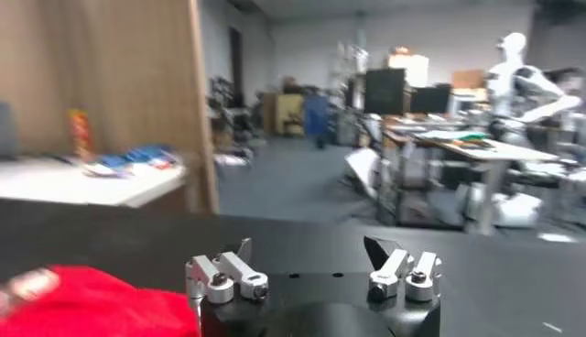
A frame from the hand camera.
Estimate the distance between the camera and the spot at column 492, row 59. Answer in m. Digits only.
6.66
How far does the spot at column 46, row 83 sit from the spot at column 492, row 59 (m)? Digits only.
7.94
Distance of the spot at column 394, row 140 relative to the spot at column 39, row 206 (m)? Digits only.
1.98
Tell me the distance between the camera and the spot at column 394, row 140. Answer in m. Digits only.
2.16
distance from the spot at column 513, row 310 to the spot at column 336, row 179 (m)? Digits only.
3.44
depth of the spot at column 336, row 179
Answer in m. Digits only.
3.81
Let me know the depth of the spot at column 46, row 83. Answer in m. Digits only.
1.44
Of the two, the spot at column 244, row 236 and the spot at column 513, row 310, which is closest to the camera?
spot at column 513, row 310
